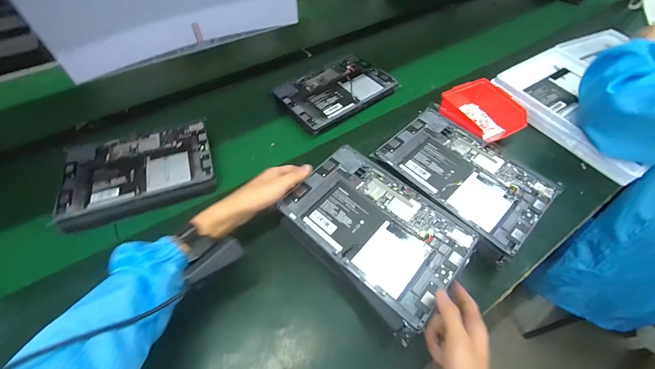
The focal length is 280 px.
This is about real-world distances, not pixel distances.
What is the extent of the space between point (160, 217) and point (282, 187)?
24.5cm

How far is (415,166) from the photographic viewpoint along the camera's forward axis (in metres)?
0.479

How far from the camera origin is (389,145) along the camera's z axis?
0.502 meters

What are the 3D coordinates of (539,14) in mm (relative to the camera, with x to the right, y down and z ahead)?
(774, -619, 1029)

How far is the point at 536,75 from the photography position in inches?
27.02

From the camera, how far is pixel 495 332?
116.1cm

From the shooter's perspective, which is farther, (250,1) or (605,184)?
(250,1)

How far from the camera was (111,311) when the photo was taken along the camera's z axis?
0.895 feet

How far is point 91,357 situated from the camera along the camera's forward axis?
0.811 ft

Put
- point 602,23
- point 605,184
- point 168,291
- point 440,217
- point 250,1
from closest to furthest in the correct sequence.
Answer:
point 168,291 < point 440,217 < point 605,184 < point 250,1 < point 602,23

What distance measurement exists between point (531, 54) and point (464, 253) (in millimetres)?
656

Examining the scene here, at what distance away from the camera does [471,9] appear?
1.043 m

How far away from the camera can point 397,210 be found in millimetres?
430

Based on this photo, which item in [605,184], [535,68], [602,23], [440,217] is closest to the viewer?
[440,217]

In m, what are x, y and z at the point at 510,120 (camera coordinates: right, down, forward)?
(0.381, -0.132, 0.586)

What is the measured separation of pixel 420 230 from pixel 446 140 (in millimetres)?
196

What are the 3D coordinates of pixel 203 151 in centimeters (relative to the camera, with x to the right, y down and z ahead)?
(-23.6, -6.3, 53.9)

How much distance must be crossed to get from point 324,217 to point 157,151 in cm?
36.2

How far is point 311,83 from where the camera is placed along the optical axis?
67.0cm

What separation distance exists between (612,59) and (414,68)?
15.49 inches

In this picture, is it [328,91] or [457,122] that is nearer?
[457,122]

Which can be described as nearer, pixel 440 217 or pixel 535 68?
pixel 440 217

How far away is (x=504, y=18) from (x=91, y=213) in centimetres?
129.3
